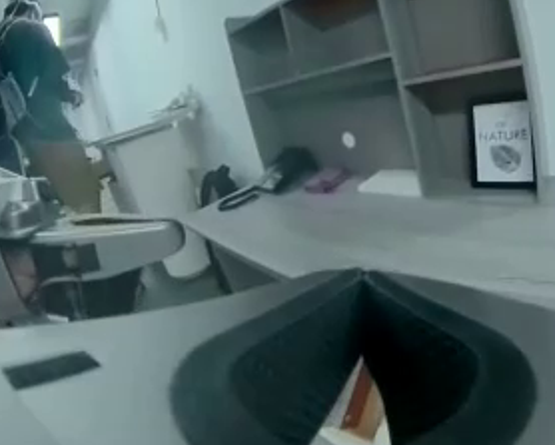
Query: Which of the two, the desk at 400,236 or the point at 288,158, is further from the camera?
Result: I'd go with the point at 288,158.
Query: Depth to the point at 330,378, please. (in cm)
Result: Close to 10.3cm.
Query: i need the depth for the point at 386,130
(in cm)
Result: 75.3cm.
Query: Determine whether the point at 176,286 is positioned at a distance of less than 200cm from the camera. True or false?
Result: True
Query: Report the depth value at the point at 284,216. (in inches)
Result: Maybe 31.9in.
